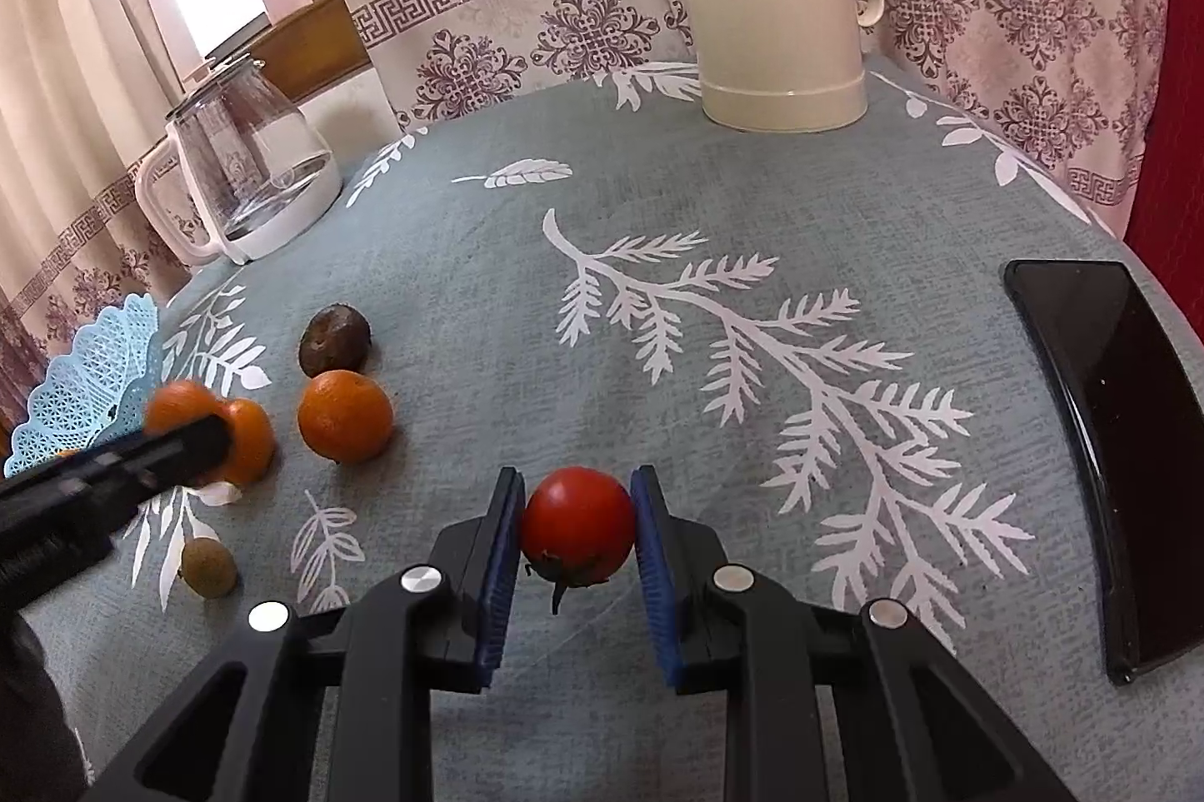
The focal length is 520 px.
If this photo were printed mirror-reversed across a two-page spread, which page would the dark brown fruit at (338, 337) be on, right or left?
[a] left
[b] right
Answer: b
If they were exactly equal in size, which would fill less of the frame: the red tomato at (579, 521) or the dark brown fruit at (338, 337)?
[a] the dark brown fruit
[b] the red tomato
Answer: a
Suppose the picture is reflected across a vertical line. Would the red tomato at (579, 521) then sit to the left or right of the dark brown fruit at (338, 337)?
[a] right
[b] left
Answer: b
